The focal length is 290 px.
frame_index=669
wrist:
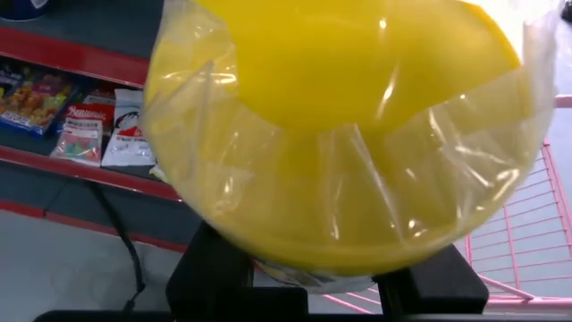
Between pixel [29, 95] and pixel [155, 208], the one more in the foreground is pixel [29, 95].
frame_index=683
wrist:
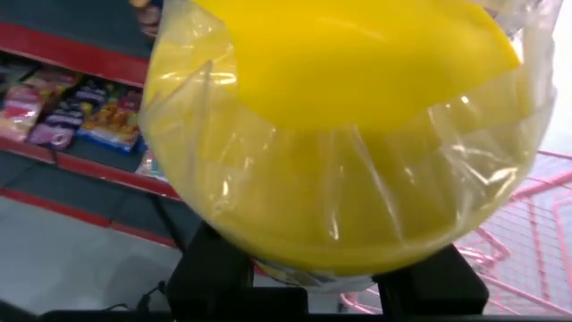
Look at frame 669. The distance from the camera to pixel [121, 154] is 76.4 cm.
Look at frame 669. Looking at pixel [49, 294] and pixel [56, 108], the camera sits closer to pixel [56, 108].
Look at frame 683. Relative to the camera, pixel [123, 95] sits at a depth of 85.2 cm.
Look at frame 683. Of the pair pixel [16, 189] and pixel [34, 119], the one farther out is pixel [16, 189].
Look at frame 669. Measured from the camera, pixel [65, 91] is 82.8 cm away.
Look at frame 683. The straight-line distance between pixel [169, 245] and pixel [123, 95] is 55.0 cm.
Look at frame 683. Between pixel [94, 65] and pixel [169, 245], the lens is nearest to pixel [94, 65].
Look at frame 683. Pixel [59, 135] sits 79.3 cm from the camera.
